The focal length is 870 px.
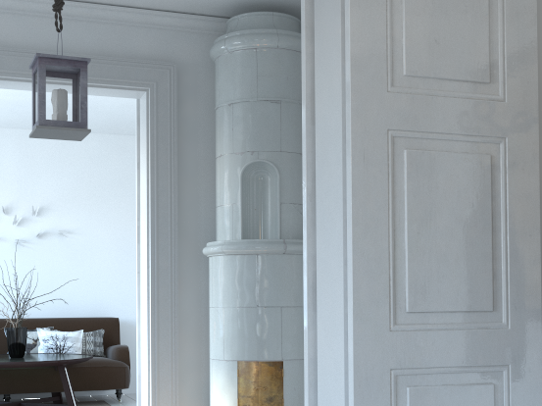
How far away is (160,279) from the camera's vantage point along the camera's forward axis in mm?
5450

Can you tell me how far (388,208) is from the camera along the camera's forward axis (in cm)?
261

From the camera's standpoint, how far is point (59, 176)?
366 inches

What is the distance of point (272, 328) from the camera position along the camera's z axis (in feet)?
16.6

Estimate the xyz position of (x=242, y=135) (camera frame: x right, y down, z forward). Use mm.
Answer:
(-170, -399, 5275)

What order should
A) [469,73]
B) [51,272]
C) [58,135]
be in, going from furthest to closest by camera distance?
[51,272] → [58,135] → [469,73]

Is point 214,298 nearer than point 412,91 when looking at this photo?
No

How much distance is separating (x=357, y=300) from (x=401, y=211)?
0.31 meters

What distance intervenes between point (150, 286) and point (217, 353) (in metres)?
0.62

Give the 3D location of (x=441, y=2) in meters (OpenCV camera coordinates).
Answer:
(0.53, -0.62, 2.74)

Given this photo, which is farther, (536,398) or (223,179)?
(223,179)

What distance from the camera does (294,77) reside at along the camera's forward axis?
211 inches

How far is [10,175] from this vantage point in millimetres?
9134

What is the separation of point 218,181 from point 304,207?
254 centimetres

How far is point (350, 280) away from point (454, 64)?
2.49 ft

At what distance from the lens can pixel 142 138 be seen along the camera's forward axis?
5.69 meters

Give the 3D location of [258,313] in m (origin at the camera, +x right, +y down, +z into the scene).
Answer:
(-0.07, 0.65, 5.07)

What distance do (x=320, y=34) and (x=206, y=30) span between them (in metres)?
3.01

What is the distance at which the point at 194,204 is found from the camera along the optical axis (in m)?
5.63

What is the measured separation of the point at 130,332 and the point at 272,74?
4852 mm

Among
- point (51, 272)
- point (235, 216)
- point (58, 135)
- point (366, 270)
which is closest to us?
point (366, 270)

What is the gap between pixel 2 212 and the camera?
9.06 m

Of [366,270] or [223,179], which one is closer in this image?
[366,270]
